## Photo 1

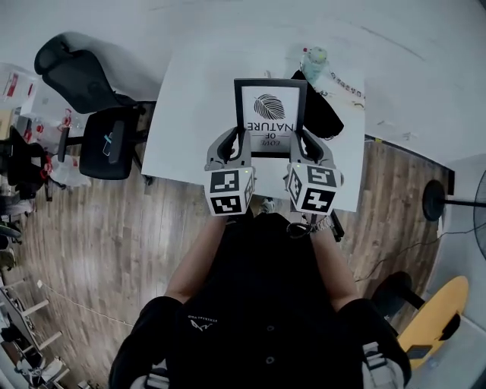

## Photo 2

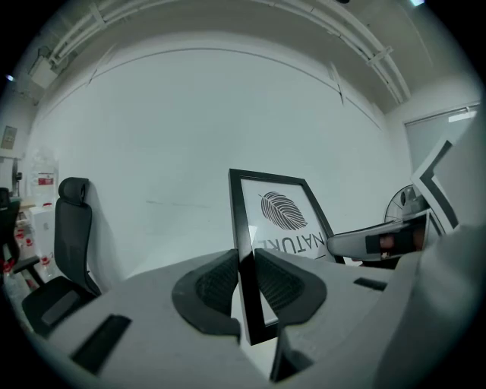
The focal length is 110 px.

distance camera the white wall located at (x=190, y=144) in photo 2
51.0 centimetres
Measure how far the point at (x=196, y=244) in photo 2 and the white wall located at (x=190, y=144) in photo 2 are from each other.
49.8 centimetres
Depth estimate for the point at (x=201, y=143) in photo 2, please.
51.8 centimetres
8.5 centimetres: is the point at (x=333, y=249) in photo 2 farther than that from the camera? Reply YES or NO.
YES
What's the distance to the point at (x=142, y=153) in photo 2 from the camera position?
47.0 centimetres
